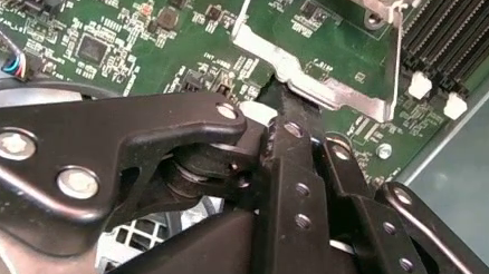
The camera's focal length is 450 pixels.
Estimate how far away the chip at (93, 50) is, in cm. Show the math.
True size ≈ 1.1 cm
Edges: (80, 44), (104, 56)
Apparent size = sqrt((104 - 80)^2 + (56 - 44)^2) = 27 px
Depth = focal length * true size / apparent size = 450 * 1.1 / 27 = 18.3 cm
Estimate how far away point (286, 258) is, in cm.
7.1
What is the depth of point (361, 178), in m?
0.119
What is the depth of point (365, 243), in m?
0.089
